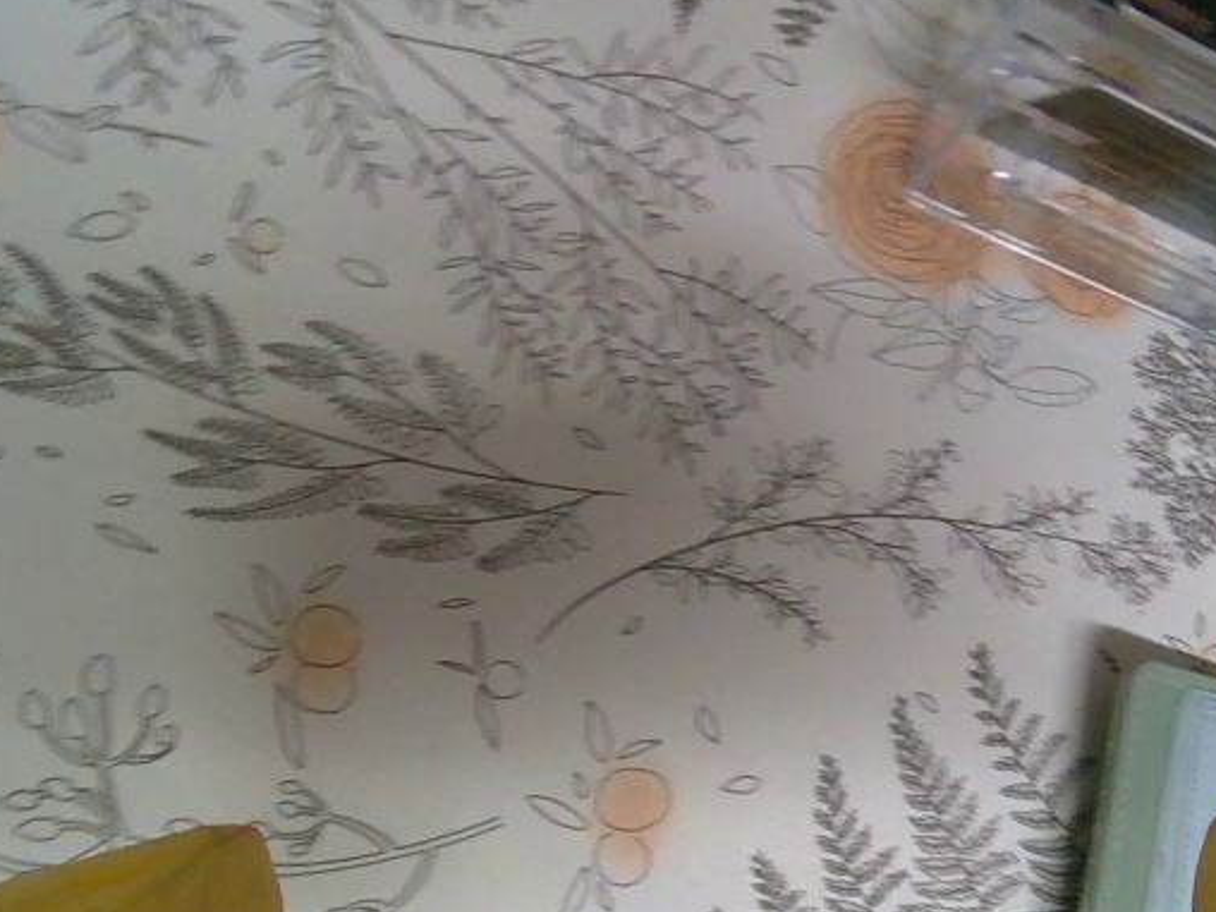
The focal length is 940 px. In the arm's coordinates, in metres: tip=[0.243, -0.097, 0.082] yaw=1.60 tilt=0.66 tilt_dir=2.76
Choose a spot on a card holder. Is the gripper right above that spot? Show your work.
Card holder: pixel (1142, 882)
Going straight down, the gripper lands at: (615, 779)
Gap right in the image ≈ 0.098 m
Gap up in the image ≈ -0.023 m
Image right, in the arm's axes = (cos(yaw), sin(yaw)) = (cos(1.60), sin(1.60)) = (-0.029, 1.000)
Image up, in the arm's axes = (-sin(yaw), cos(yaw)) = (-1.000, -0.029)
Move = gap right × image right + gap up × image up = 0.098 × (-0.029, 1.000) + (-0.023) × (-1.000, -0.029) = (0.020, 0.099) m
Goal = tip + move = (0.243, -0.097) + (0.020, 0.099) = (0.263, 0.002) m
Distance to move = √(0.020² + 0.099²) = 0.101 m
Lined up (within 0.02 m)? 0.101 ≥ 0.02, so no
